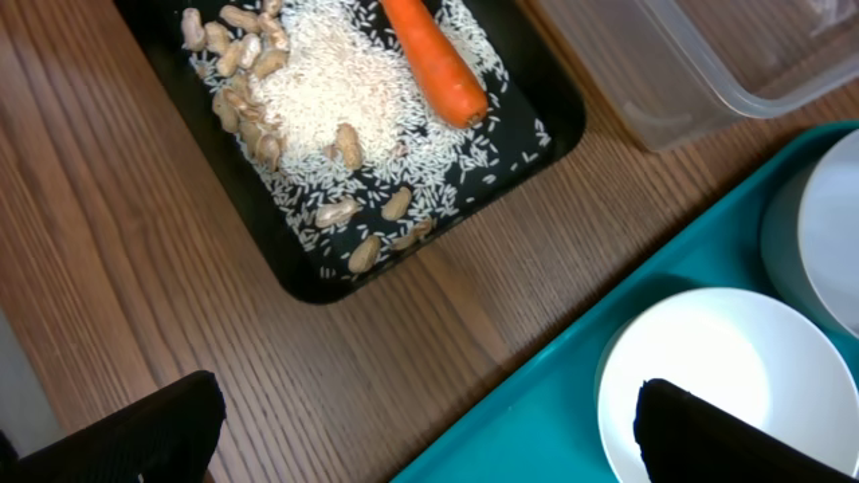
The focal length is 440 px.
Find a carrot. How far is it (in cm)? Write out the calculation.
Location: (446, 78)
Edges: (412, 72), (454, 47)
Span in the image = √((454 − 412)² + (72 − 47)²) = 49 px
True span ≈ 2.7 cm
Depth = focal length × true span ÷ span in the image = 440 × 2.7 ÷ 49 = 24.2 cm
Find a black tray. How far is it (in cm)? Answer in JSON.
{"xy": [541, 86], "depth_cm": 25.2}
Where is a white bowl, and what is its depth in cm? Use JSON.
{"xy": [720, 341], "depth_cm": 21.9}
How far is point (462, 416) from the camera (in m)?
0.258
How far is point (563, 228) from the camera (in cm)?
26.4
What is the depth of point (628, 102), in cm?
24.7
